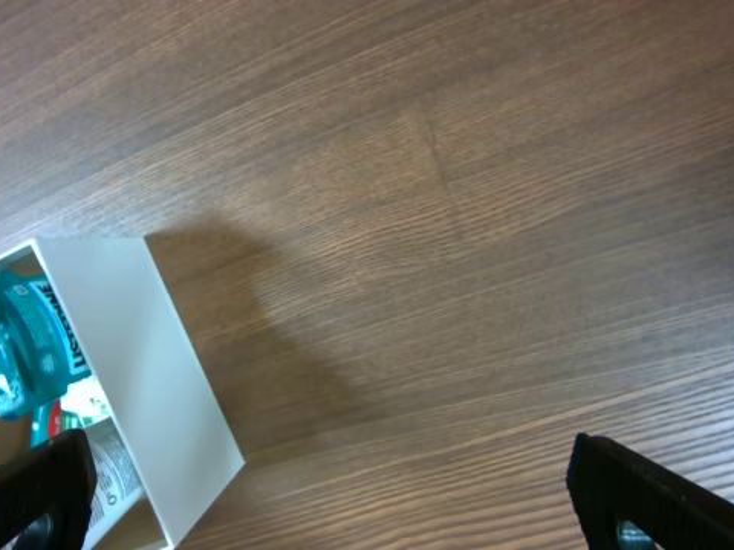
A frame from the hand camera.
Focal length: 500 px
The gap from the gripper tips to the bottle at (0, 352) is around 21.5 centimetres.
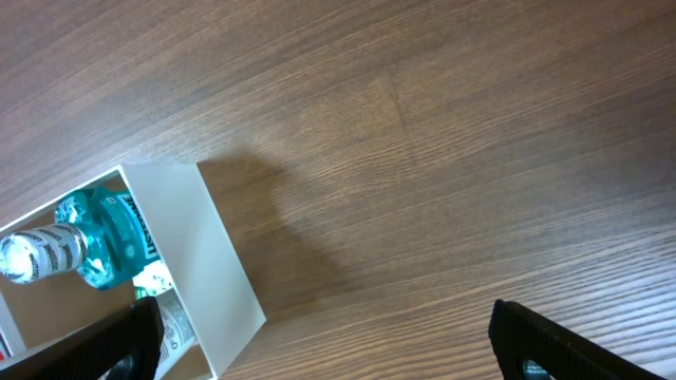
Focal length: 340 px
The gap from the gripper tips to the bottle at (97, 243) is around 21.5 centimetres.
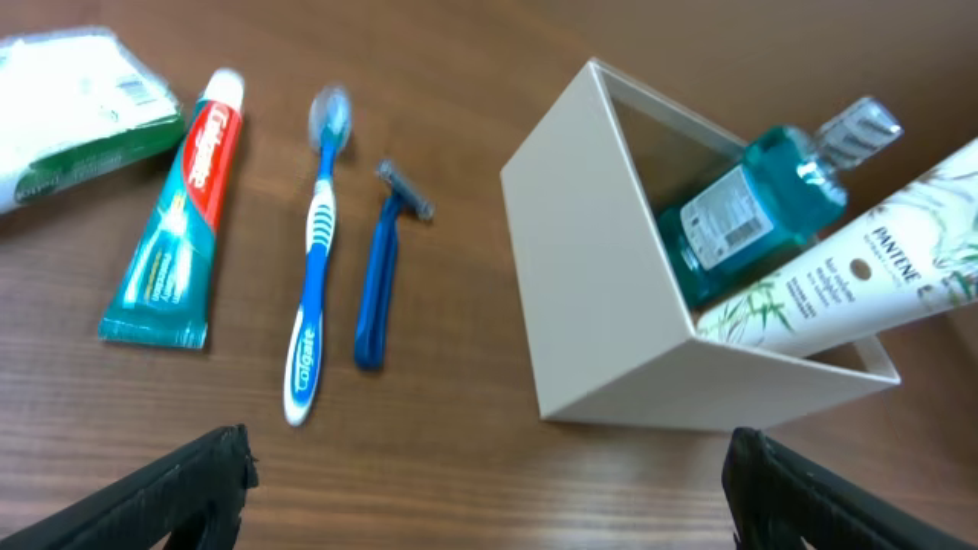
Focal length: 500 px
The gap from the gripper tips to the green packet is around 21.1 centimetres.
